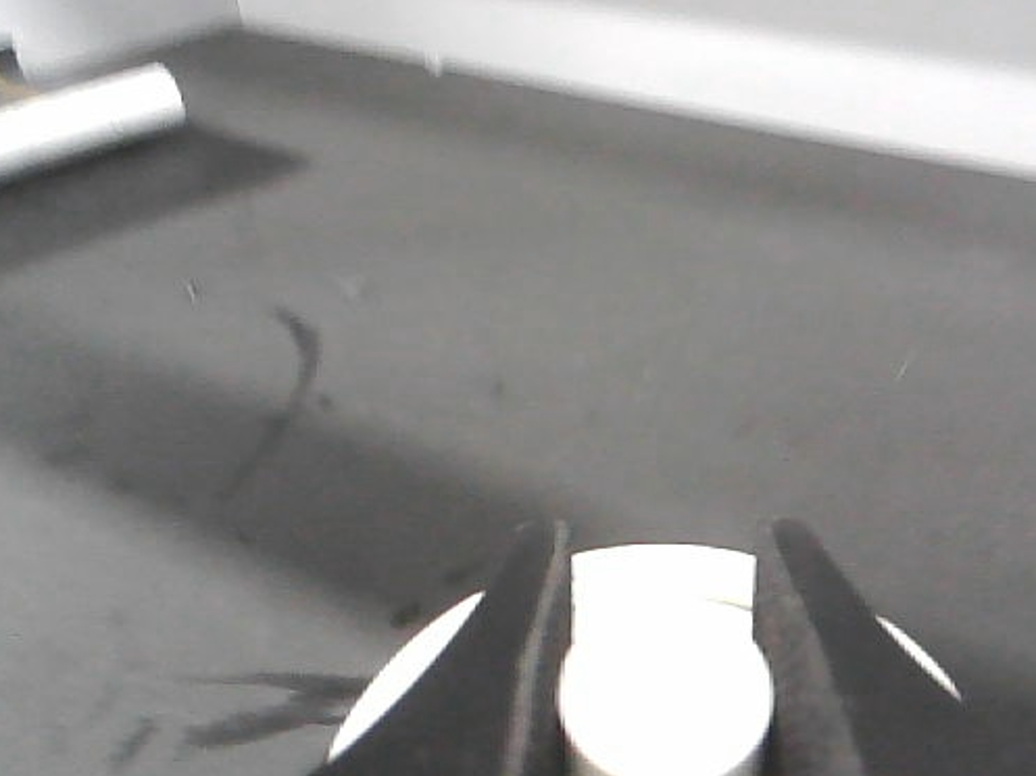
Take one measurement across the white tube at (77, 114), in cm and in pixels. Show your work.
True size ≈ 4.3 cm
Edge pixels: (69, 87), (89, 150)
Apparent size = √((89 − 69)² + (150 − 87)²) = 66 px
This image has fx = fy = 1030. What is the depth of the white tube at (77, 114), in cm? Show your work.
Depth = focal length × true size ÷ apparent size = 1030 × 4.3 ÷ 66 = 67.1 cm
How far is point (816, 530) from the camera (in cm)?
40.5
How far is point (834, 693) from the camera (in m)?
0.079
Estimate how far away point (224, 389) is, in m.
0.480
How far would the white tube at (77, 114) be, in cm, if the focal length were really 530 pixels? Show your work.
Depth = focal length × true size ÷ apparent size = 530 × 4.3 ÷ 66 = 34.5 cm
